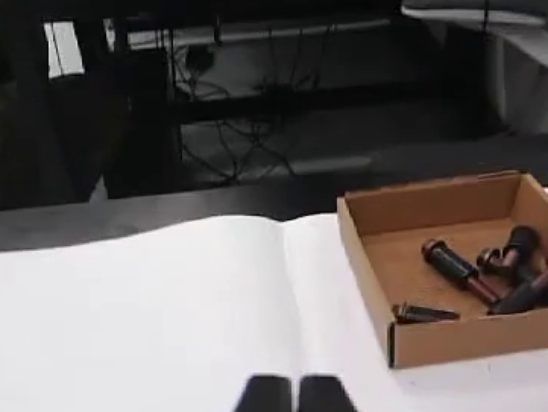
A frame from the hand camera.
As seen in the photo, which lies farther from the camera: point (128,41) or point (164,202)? Point (128,41).
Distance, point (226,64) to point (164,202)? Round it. 2.1 m.
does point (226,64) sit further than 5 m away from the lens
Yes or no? No.
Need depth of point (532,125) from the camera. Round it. 1.9 m.
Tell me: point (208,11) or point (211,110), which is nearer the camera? Point (208,11).
